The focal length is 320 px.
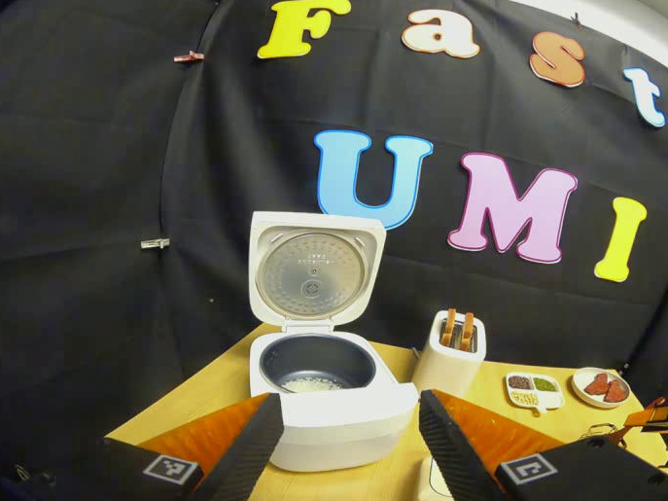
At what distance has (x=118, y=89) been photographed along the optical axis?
2.015 ft

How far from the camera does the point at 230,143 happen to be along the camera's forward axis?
2.884ft

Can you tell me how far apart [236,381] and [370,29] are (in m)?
1.161

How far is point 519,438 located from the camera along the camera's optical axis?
8.0 cm

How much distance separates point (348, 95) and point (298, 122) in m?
0.171

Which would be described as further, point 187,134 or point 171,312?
point 171,312

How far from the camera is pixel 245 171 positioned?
89.6cm

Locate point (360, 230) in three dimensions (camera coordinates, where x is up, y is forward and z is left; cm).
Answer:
(4.0, 52.9, -4.5)

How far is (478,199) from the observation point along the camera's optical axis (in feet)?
2.525

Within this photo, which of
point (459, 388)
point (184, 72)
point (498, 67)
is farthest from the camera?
point (184, 72)

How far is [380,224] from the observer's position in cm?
54.2

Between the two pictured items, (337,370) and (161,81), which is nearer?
(337,370)

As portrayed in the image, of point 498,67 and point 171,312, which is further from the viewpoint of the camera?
point 171,312

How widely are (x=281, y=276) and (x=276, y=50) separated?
2.762 ft

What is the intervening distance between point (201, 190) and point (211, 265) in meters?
0.280

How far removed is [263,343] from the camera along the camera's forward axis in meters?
0.539

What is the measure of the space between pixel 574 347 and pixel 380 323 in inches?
26.36

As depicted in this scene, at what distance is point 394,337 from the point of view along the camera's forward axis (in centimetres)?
89.4

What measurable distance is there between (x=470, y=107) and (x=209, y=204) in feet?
2.821

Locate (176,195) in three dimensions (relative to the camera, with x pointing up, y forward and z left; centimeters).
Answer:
(20.8, 91.6, 51.8)

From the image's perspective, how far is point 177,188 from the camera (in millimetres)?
912

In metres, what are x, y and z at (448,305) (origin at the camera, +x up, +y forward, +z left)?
(-0.179, 0.831, -0.326)

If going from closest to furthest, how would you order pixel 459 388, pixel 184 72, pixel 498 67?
pixel 459 388 < pixel 498 67 < pixel 184 72
